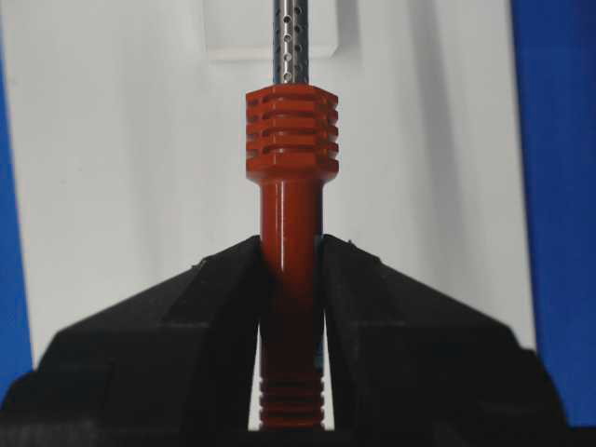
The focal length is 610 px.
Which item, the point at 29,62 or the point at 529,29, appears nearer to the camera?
the point at 29,62

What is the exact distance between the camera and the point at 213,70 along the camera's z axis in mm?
260

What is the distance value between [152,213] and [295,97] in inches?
4.89

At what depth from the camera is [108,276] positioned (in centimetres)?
25.4

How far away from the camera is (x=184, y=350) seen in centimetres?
7.6

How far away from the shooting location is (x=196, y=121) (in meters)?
0.259

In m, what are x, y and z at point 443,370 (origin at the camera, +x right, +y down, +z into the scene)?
(0.018, 0.017, 0.074)

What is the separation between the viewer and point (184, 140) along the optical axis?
25.8cm

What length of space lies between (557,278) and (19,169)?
0.804 feet

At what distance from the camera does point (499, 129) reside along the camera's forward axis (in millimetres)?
278

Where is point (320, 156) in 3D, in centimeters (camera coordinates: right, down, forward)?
(0.7, -1.9, 15.0)

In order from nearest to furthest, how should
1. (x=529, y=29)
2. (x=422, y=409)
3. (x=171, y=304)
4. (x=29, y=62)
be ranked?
1. (x=422, y=409)
2. (x=171, y=304)
3. (x=29, y=62)
4. (x=529, y=29)

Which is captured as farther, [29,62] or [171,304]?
[29,62]

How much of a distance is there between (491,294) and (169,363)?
0.228 metres

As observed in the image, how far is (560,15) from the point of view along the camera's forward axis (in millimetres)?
288

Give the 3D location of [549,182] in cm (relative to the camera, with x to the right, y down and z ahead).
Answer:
(12.1, -2.4, 28.6)

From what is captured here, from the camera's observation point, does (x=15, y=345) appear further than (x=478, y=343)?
Yes

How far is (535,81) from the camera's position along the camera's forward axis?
0.938 ft

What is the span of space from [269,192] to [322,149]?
0.67 inches

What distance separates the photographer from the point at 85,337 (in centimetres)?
7.8

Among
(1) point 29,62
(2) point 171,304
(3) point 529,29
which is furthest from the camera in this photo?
(3) point 529,29

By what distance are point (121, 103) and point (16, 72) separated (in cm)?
4.4

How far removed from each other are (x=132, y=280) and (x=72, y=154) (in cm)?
5.8
